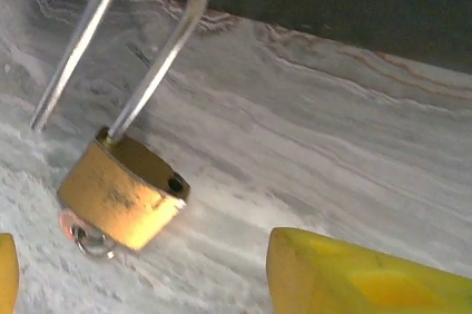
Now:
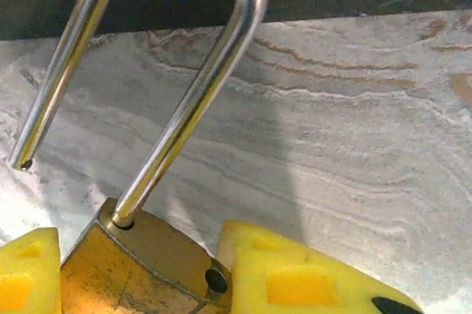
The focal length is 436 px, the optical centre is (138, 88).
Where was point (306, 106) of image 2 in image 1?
[413, 114]
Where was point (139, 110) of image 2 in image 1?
[257, 99]
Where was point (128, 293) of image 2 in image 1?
moved
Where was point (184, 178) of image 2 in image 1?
[298, 163]
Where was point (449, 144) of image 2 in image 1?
out of view
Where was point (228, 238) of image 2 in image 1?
moved
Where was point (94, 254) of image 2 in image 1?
moved
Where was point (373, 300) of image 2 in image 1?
on the gripper
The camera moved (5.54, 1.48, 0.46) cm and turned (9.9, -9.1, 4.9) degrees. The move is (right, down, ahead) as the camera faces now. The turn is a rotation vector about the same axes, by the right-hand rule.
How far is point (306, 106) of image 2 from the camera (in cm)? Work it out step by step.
Match in image 1: (413, 114)
Lens distortion: small
With the camera's turn undone = (413, 114) rotated by (-9.9, 9.1, -4.9) degrees = (535, 169)
Parallax in x = 535 - 306 = 229 px
Pixels from centre = 535 - 138 = 397 px
Depth = (focal length * move right - pixels from centre * move ahead) / parallax = (436 * 5.54 - 397 * 0.46) / 229 = (2415.44 - 182.62) / 229 = 2232.82 / 229 = 9.8 cm
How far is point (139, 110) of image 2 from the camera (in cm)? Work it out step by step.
Match in image 1: (257, 99)
Lens distortion: small
With the camera's turn undone = (257, 99) rotated by (-9.9, 9.1, -4.9) degrees = (342, 164)
Parallax in x = 342 - 139 = 203 px
Pixels from centre = 342 - 138 = 204 px
Depth = (focal length * move right - pixels from centre * move ahead) / parallax = (436 * 5.54 - 204 * 0.46) / 203 = (2415.44 - 93.84) / 203 = 2321.6 / 203 = 11.4 cm
